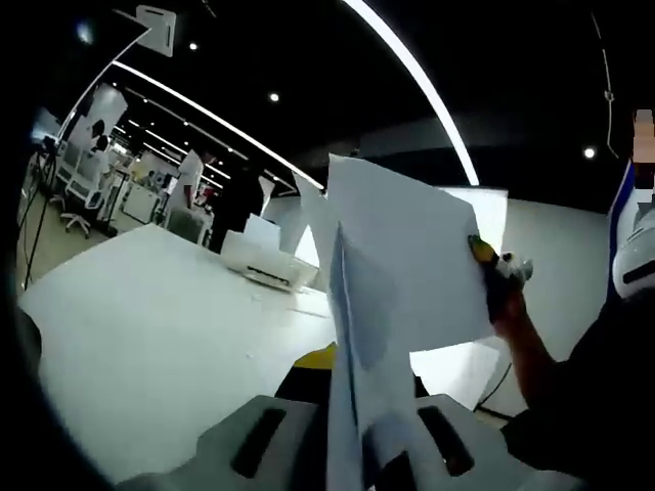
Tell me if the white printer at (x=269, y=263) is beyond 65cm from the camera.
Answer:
yep
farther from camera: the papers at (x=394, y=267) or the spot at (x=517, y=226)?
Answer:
the spot at (x=517, y=226)
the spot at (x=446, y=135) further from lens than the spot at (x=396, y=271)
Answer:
yep
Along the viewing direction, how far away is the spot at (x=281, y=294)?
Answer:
82.8cm
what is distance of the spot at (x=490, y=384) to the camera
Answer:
166.1cm
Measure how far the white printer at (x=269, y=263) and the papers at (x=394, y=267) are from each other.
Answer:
79.4cm
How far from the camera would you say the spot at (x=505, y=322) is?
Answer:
28.9cm
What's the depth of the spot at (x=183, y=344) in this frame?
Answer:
19.0cm
